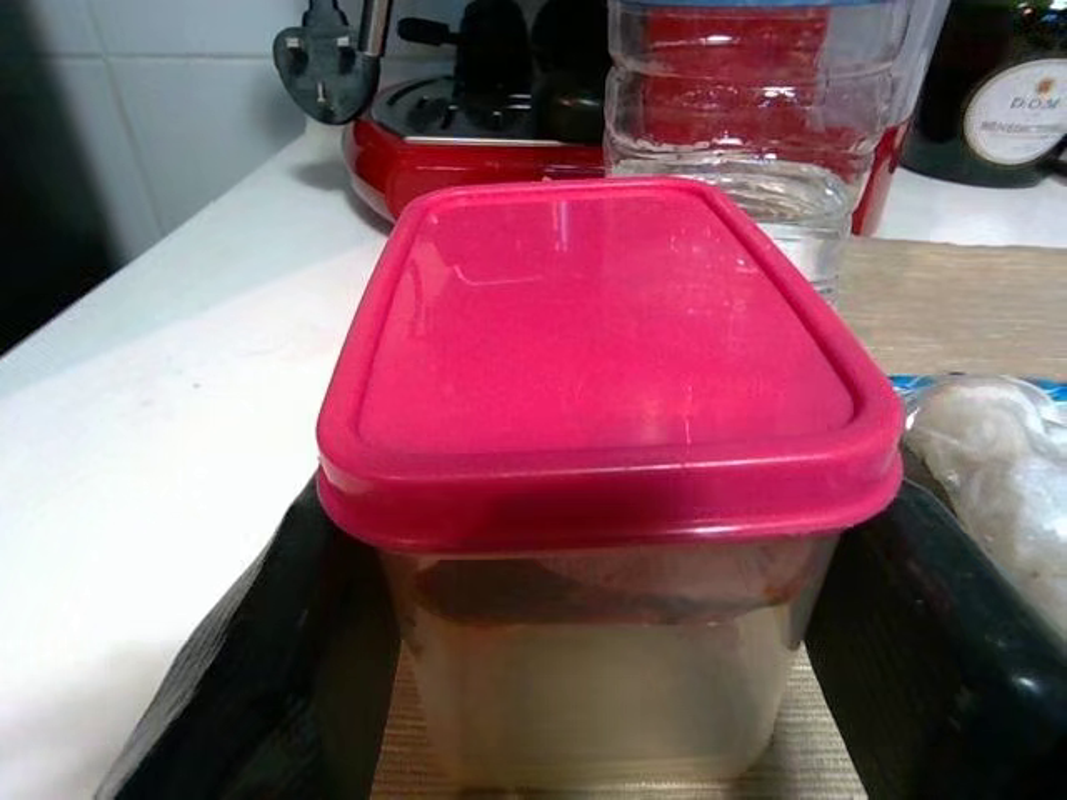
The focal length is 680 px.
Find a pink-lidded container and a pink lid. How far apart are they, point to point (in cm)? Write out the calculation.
Pink-lidded container: pixel (606, 432), depth ≈ 6.4 cm
Pink lid: pixel (584, 362), depth ≈ 7.6 cm
Difference in the image plane ≈ 0.7 cm
Depth difference = 7.6 - 6.4 = 1.2 cm
Straight-line distance = √(difference in the image plane² + depth difference²) = √(0.7² + 1.2²) = 1.4 cm
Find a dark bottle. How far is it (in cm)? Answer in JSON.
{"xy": [991, 115], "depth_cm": 35.2}
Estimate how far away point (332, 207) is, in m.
0.309
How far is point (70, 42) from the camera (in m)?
0.429
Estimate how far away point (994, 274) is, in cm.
26.6
